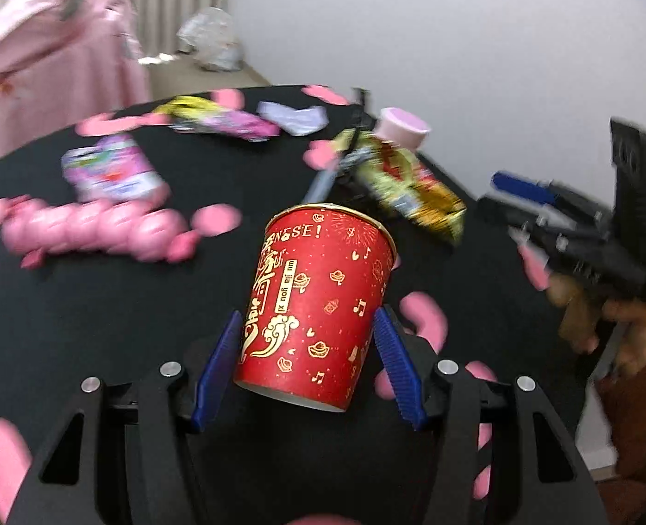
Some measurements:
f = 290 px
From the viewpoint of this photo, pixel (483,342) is 0.193 m away.
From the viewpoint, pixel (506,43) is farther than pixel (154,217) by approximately 0.237 m.
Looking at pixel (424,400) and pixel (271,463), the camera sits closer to pixel (424,400).
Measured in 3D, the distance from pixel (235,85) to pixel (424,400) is 1.661 m.
